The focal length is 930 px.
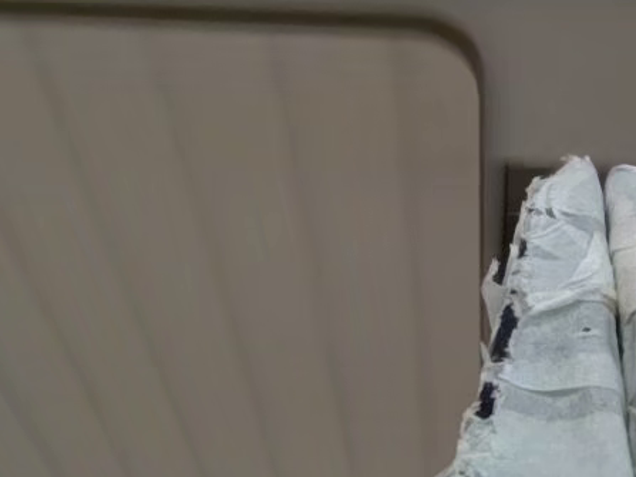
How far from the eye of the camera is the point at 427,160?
1.172 ft

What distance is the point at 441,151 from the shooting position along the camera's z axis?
0.353 meters

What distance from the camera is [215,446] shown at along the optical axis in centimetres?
51.5

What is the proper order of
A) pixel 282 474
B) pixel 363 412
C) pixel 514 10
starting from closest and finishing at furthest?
pixel 514 10
pixel 363 412
pixel 282 474

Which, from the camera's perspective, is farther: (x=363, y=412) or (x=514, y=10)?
(x=363, y=412)

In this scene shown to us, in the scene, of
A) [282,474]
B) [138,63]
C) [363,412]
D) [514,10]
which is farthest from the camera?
[282,474]

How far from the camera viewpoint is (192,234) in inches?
16.12

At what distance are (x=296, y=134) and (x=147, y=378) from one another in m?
0.177

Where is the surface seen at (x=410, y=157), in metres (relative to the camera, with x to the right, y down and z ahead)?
(0.036, -0.031, 0.358)

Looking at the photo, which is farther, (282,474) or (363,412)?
(282,474)

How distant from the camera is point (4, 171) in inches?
15.92

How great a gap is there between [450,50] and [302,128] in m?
0.067

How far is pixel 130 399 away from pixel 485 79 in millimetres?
262

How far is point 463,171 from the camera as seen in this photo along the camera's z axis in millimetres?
358

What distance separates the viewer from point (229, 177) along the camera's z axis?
1.257 feet

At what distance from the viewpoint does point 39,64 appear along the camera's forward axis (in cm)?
36.5

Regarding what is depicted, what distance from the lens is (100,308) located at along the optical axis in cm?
45.2

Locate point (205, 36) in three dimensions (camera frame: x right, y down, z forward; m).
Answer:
(-0.037, -0.070, 0.342)

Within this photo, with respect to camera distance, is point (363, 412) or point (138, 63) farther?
point (363, 412)

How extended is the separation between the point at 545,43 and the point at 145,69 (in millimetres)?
144

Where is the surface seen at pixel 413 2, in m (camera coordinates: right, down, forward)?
(0.033, -0.081, 0.322)

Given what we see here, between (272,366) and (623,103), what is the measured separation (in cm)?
21.6

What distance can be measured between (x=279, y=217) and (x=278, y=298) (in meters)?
0.049
